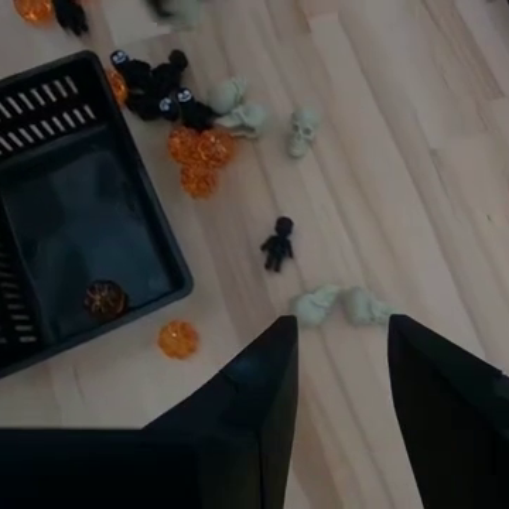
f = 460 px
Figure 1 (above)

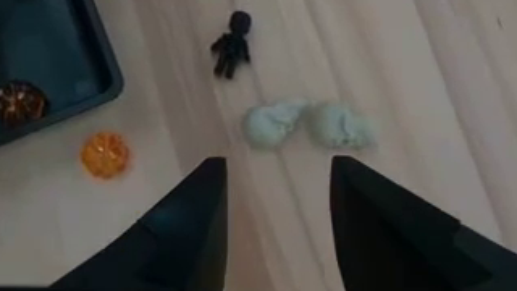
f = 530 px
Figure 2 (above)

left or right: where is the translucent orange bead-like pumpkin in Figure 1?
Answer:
Left.
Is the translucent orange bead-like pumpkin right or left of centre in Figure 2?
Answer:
Left.
